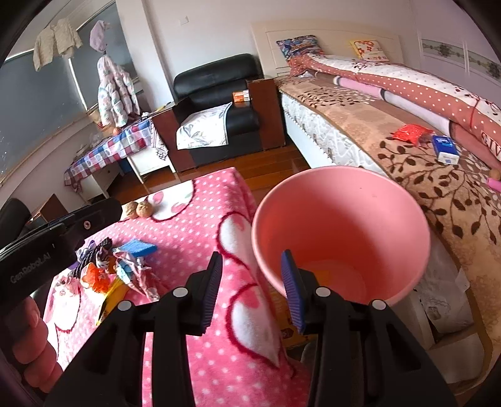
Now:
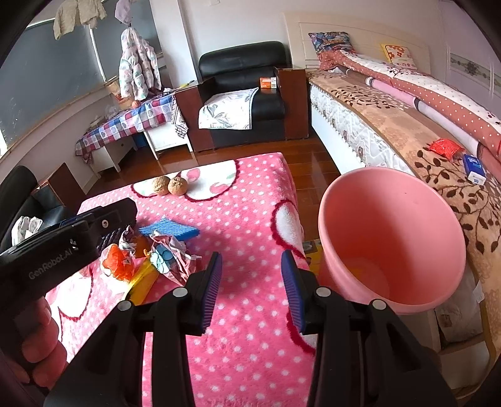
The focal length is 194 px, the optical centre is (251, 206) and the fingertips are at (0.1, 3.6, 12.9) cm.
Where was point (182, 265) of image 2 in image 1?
[136, 275]
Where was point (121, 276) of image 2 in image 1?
[98, 289]
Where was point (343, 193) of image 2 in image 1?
[289, 198]
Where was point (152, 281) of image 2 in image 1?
[124, 292]
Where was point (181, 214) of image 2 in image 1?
[147, 234]
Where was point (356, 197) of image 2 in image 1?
[306, 199]
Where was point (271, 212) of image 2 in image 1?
[217, 225]
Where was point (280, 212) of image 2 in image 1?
[225, 223]
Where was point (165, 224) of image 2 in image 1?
[133, 243]
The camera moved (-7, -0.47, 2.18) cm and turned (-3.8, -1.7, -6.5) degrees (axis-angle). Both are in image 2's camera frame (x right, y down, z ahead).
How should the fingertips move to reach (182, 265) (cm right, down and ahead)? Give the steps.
In image 1: (136, 275)
Lens distortion: too large to triangulate
Estimated depth ≈ 18.4 cm
Right of the camera ≈ -7.1 cm
Down from the camera ≈ 6.1 cm
From the fingertips = (right, down, depth) − fingertips = (-7.1, 6.1, 18.4) − (0.1, 3.6, 12.9) = (-7.2, 2.5, 5.5) cm
Is that point where the fingertips would close? no
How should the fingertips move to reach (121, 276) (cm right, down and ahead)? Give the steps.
In image 1: (98, 289)
Lens distortion: too large to triangulate
Estimated depth ≈ 19.3 cm
Right of the camera ≈ -16.4 cm
Down from the camera ≈ 8.9 cm
From the fingertips = (right, down, depth) − fingertips = (-16.4, 8.9, 19.3) − (0.1, 3.6, 12.9) = (-16.5, 5.3, 6.4) cm
Is that point where the fingertips would close? no
